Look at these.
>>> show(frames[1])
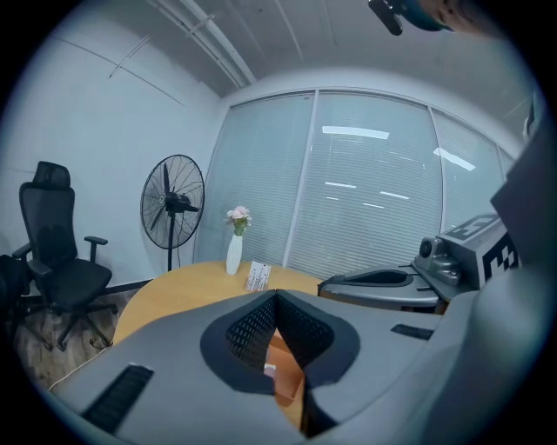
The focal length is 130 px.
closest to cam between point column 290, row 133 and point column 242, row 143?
Point column 290, row 133, by the look of it.
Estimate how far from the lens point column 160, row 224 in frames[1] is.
About 36.8 in from the camera.
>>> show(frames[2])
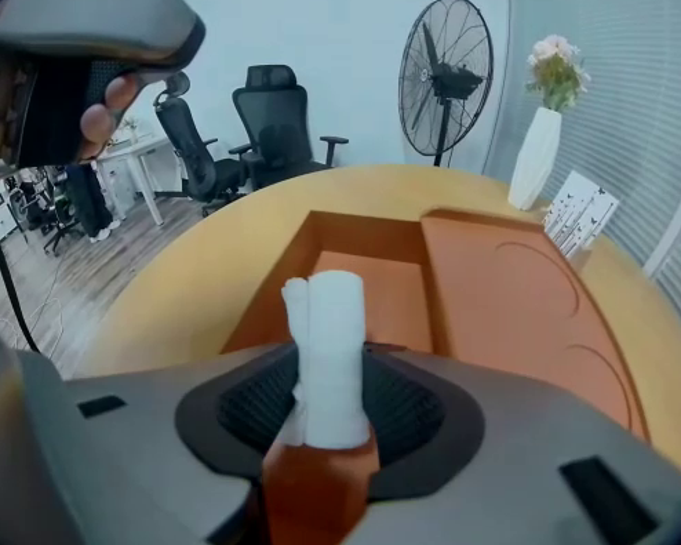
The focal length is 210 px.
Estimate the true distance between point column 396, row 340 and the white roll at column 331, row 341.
Around 3.5 in.
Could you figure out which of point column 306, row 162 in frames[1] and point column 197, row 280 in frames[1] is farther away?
Point column 306, row 162 in frames[1] is deeper.
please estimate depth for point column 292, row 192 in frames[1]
I'd estimate 39.8 in.
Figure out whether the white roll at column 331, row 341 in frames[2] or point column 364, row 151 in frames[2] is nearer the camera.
I'd say the white roll at column 331, row 341 in frames[2].
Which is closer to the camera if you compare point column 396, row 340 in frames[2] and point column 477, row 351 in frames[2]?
It's point column 477, row 351 in frames[2].
